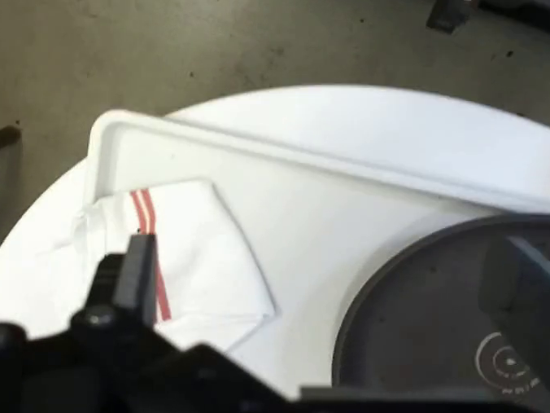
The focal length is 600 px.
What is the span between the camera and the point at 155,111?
1.422 meters

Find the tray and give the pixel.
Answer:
(303, 222)

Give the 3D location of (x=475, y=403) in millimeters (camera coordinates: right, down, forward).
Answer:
(32, 32, 103)

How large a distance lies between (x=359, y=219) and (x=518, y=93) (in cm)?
81.2

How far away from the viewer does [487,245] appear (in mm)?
546

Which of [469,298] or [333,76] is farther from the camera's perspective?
[333,76]

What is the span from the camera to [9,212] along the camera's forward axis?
1.574 meters

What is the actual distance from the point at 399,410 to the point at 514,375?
1.757 feet

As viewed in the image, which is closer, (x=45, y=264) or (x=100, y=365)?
(x=100, y=365)

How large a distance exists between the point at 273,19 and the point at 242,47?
0.304 ft

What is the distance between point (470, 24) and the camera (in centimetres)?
122.4

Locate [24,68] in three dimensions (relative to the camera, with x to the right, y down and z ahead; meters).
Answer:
(-0.641, -0.356, 1.461)

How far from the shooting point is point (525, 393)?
58.2cm

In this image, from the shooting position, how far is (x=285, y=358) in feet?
2.056

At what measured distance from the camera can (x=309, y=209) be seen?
1.932 ft

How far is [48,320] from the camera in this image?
2.202ft

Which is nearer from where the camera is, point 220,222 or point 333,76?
point 220,222

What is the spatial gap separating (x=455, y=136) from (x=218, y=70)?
897 mm
